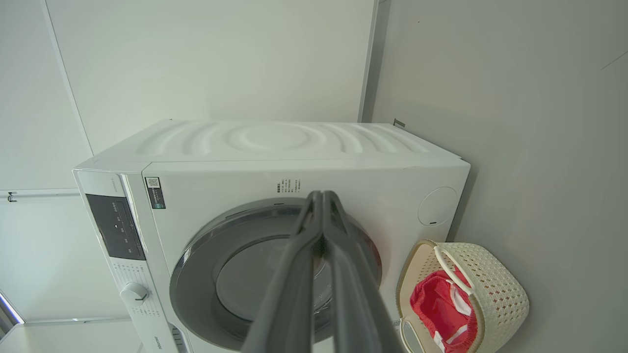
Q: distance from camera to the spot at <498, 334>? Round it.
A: 33 cm
